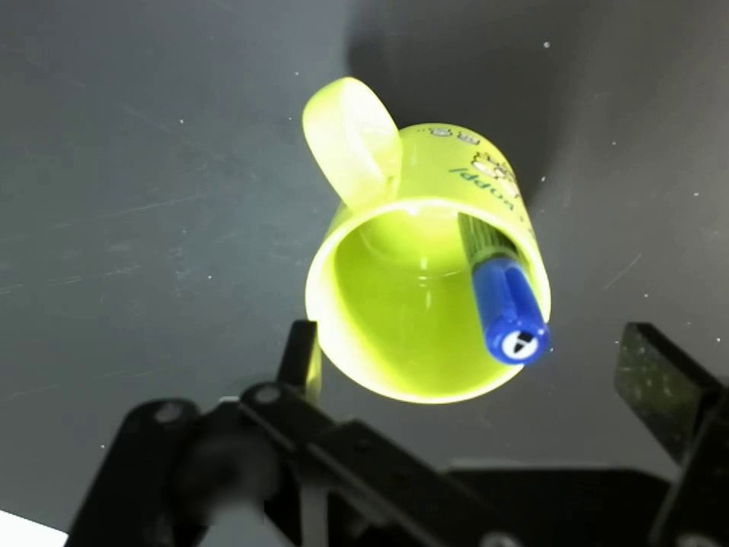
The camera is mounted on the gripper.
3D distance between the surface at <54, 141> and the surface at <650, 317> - 32cm
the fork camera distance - not visible
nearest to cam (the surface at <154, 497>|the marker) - the surface at <154, 497>
